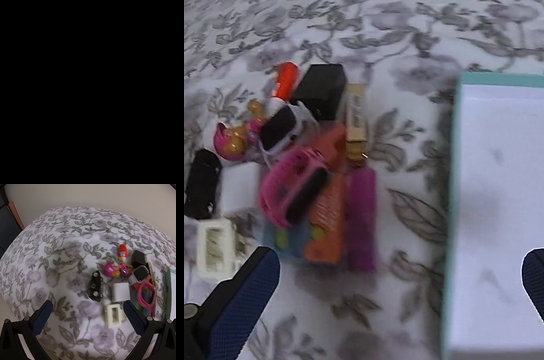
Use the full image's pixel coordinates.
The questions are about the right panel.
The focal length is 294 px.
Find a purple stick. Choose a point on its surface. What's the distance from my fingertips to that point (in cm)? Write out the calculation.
Where the fingertips would meet: pixel (400, 244), depth ≈ 12.9 cm
Purple stick: pixel (361, 219), depth ≈ 21.2 cm
Forward = object depth - fingertip depth = 21.2 - 12.9 = 8.3 cm
Right of the fingertips ≈ -2.8 cm
Down from the fingertips ≈ 0.4 cm
Straight-line distance = √(forward² + right² + down²) = √(8.3² + (-2.8)² + 0.4²) = 8.8 cm
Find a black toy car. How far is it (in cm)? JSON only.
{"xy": [202, 183], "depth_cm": 23.9}
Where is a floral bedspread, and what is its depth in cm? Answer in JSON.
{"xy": [346, 304], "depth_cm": 19.0}
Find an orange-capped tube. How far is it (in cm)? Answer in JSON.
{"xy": [286, 76], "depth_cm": 28.8}
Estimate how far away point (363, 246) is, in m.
0.202
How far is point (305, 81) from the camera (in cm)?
26.5
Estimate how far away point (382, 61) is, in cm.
29.9
